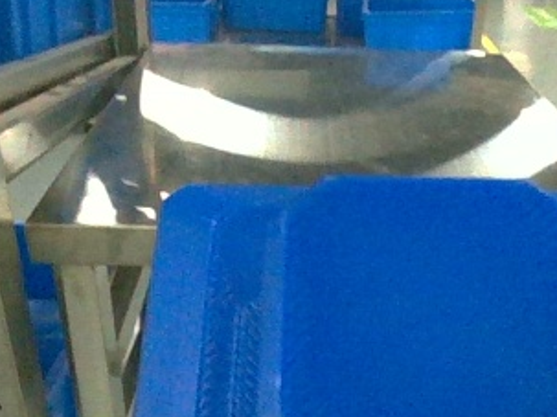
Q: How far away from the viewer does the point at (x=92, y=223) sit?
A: Roughly 611 millimetres from the viewpoint.
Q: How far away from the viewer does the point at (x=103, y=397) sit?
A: Roughly 704 millimetres from the viewpoint.
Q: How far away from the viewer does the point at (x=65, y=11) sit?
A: Roughly 1011 millimetres from the viewpoint.
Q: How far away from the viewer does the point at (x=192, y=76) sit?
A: Roughly 1022 millimetres from the viewpoint.
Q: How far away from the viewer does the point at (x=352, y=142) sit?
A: Roughly 813 millimetres from the viewpoint.
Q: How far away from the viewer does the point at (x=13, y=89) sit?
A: Roughly 753 millimetres from the viewpoint.
